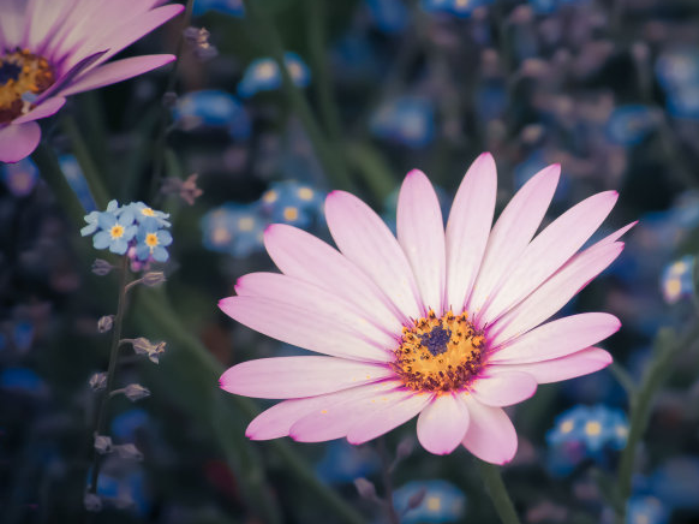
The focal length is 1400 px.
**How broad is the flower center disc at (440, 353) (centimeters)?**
1.4 centimetres

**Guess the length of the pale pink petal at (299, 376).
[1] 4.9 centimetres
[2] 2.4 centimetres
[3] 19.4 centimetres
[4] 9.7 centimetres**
2

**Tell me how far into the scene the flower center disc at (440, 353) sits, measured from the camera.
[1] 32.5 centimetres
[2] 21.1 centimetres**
2

